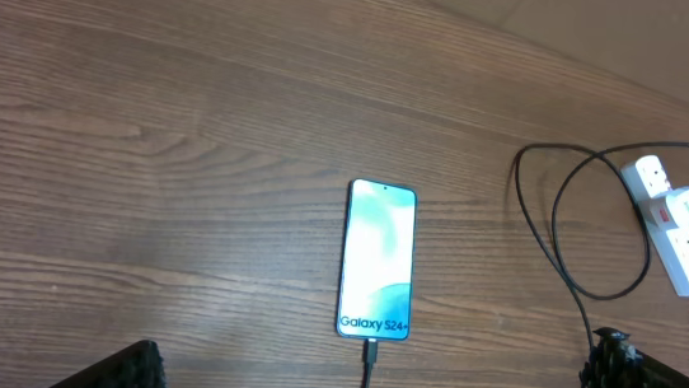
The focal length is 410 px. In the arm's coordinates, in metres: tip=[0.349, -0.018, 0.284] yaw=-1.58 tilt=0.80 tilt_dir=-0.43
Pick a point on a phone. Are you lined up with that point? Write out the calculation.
Phone: pixel (380, 224)
Going straight down, the gripper lands at: (229, 334)
Gap right in the image ≈ 0.139 m
Gap up in the image ≈ 0.109 m
Image right, in the arm's axes = (cos(yaw), sin(yaw)) = (cos(-1.58), sin(-1.58)) = (-0.009, -1.000)
Image up, in the arm's axes = (-sin(yaw), cos(yaw)) = (1.000, -0.009)
Move = gap right × image right + gap up × image up = 0.139 × (-0.009, -1.000) + 0.109 × (1.000, -0.009) = (0.108, -0.140) m
Goal = tip + move = (0.349, -0.018) + (0.108, -0.140) = (0.457, -0.158) m
Length of the move = √(0.108² + (-0.140)²) = 0.177 m
Lined up (within 0.02 m)? 0.177 ≥ 0.02, so no
